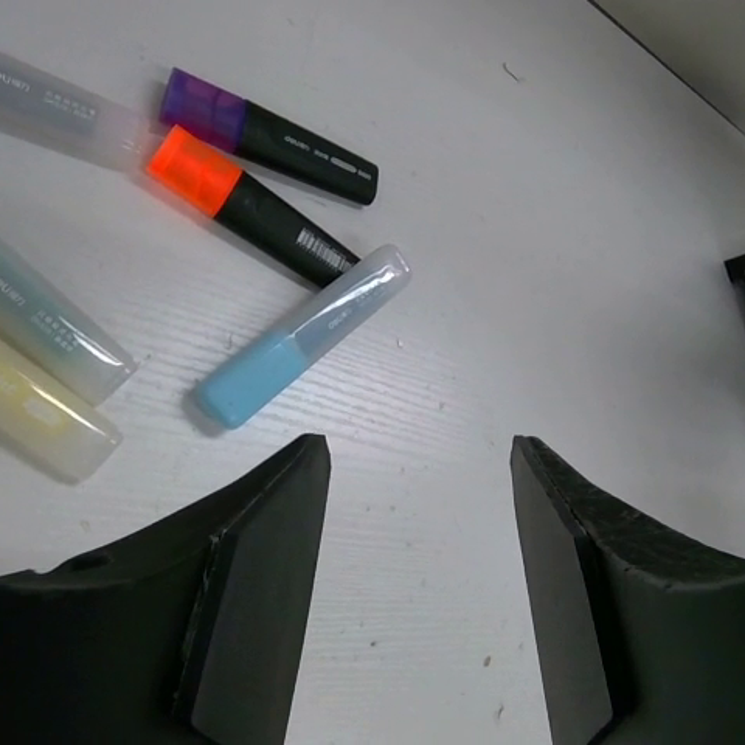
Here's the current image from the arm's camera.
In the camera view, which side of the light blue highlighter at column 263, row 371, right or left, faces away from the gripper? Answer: left
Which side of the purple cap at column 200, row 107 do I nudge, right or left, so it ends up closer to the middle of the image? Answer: left
